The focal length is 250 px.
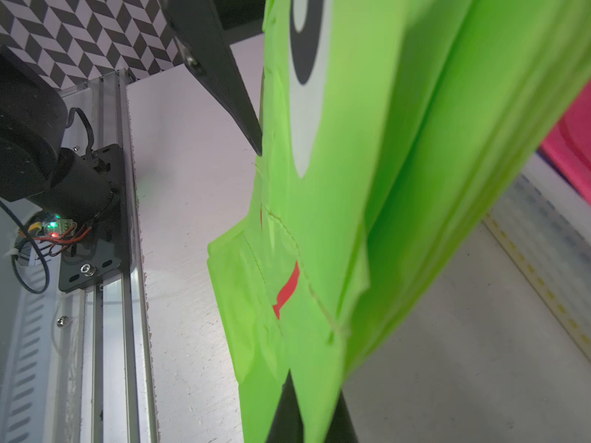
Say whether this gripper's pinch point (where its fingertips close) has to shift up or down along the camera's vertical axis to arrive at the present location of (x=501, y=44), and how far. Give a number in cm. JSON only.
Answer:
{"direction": "up", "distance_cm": 7.9}

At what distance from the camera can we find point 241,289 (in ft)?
0.757

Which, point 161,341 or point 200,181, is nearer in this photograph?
point 161,341

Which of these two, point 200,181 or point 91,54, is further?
point 91,54

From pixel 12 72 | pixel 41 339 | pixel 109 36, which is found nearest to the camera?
pixel 12 72

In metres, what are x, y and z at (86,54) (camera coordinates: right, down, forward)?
(-0.368, -0.274, 0.425)

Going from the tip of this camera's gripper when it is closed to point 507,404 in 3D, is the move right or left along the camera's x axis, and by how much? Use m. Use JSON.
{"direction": "right", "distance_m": 0.149}

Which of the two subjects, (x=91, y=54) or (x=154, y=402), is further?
(x=91, y=54)

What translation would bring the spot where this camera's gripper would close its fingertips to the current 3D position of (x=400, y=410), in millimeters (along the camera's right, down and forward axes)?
(76, 76, 89)

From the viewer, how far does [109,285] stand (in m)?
0.248

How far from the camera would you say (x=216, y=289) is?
23.5 centimetres

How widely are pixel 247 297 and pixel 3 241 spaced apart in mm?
320

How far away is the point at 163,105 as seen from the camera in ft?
1.258

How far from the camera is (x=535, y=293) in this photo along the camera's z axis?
212mm

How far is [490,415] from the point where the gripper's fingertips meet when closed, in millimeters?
177

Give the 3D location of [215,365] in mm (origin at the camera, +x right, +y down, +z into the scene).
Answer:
(-68, 114, 206)

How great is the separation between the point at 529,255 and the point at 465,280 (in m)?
0.060

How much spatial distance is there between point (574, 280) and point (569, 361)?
6.3 cm

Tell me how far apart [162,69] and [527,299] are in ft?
2.040

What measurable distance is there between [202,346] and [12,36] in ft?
1.806

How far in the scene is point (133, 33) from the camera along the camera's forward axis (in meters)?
0.427

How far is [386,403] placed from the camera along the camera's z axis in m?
0.184

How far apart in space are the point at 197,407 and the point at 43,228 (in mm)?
253

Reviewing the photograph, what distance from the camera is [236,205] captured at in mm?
280

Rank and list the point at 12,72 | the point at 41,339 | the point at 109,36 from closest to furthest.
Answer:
the point at 12,72, the point at 41,339, the point at 109,36

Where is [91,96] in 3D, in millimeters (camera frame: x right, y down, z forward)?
(-352, -200, 413)

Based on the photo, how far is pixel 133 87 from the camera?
417 mm
